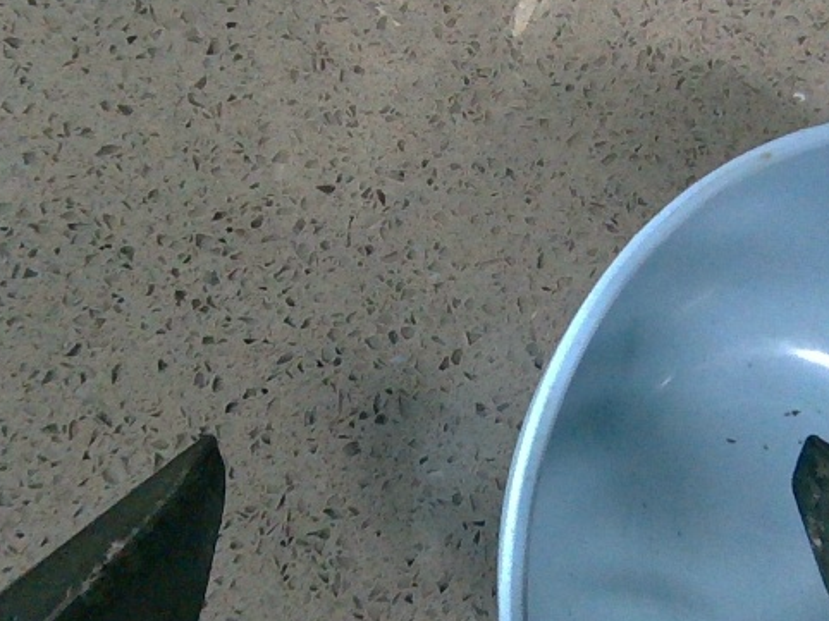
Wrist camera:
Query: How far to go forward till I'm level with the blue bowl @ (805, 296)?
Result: 0.045 m.
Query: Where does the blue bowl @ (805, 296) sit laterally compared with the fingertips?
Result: Right: 0.066 m.
